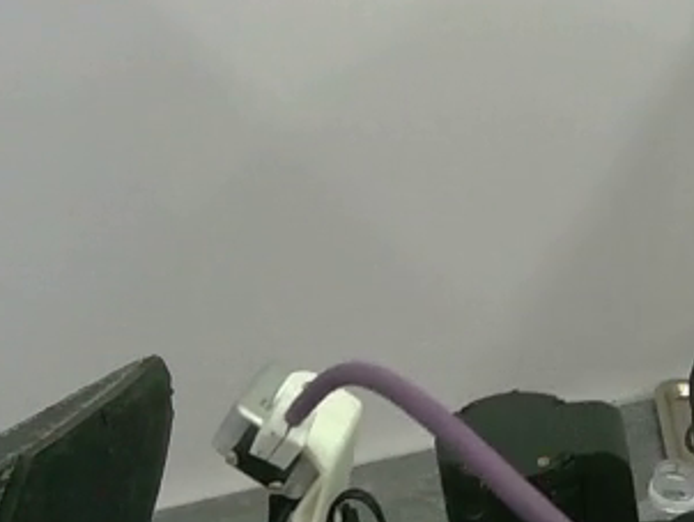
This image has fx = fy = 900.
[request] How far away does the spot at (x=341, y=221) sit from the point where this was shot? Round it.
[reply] 86 cm.
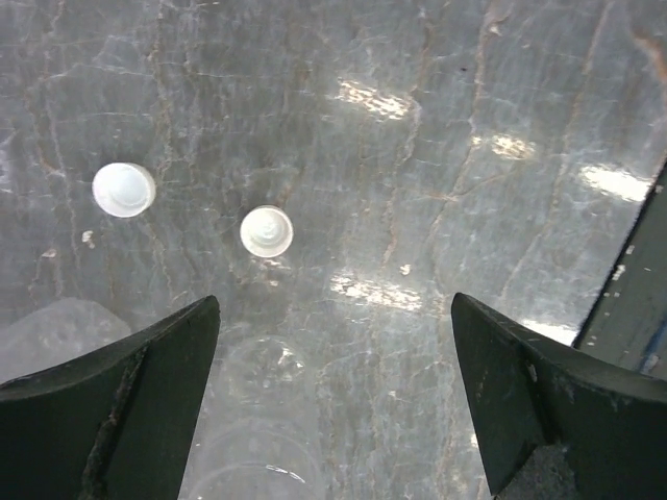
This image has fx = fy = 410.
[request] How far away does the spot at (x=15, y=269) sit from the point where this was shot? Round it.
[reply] 25 cm.
